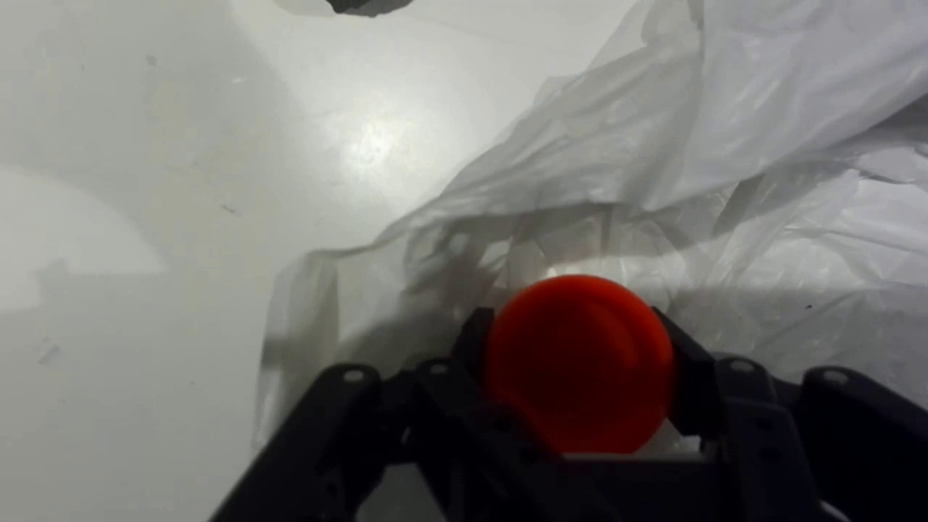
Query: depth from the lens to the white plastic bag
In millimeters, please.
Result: That's 174 mm.
